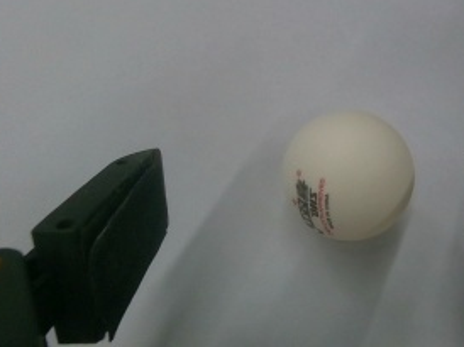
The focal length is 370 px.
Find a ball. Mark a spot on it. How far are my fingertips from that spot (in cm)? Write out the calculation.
Where the fingertips would meet: pixel (311, 168), depth ≈ 11.4 cm
Ball: pixel (349, 175), depth ≈ 9.8 cm
Ahead = object depth - fingertip depth = 9.8 - 11.4 = -1.6 cm
Right of the fingertips ≈ 0.9 cm
Down from the fingertips ≈ 0.1 cm
Total distance = sqrt(ahead^2 + right^2 + down^2) = sqrt((-1.6)^2 + 0.9^2 + 0.1^2) = 1.8 cm
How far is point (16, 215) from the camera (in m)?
0.12
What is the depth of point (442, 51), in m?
0.19
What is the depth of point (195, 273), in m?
0.11
